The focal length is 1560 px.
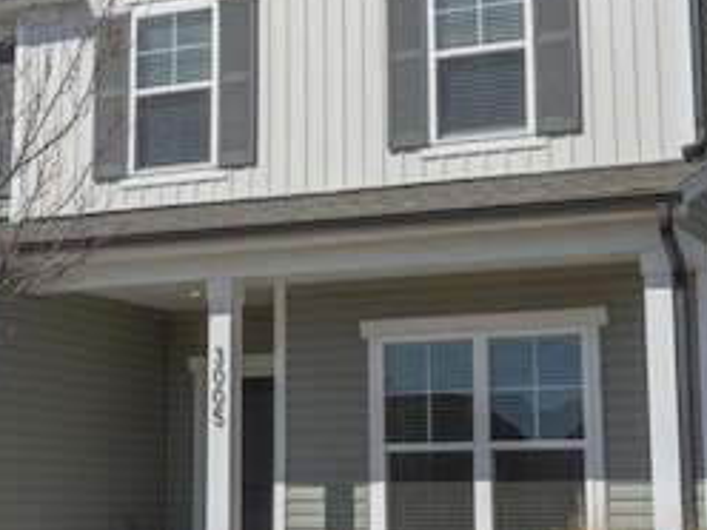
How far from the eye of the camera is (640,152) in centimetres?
1222

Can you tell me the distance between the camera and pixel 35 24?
48.0 feet

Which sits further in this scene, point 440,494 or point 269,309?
point 269,309

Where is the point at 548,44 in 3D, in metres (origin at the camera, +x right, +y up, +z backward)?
(1.57, 1.78, -12.58)

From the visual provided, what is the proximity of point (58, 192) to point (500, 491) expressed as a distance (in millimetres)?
4732

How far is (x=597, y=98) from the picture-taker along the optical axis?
1242cm

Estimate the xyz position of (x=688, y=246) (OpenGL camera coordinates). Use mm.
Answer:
(2421, 141, -11503)

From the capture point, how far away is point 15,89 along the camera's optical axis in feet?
47.0

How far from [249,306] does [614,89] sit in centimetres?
455

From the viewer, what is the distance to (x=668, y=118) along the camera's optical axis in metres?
12.2

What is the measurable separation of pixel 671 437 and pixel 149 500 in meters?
6.36

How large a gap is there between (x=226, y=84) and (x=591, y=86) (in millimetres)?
3241

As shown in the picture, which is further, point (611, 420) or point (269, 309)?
point (269, 309)

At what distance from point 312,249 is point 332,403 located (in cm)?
178

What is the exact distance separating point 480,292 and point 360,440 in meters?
1.60

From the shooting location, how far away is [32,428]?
45.3ft

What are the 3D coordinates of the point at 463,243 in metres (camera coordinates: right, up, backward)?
(0.81, 0.16, -11.69)

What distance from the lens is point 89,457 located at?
47.9ft

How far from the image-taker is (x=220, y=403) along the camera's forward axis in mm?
12279

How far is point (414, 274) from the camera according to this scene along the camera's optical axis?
13.0 metres

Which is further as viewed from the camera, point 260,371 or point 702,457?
point 260,371
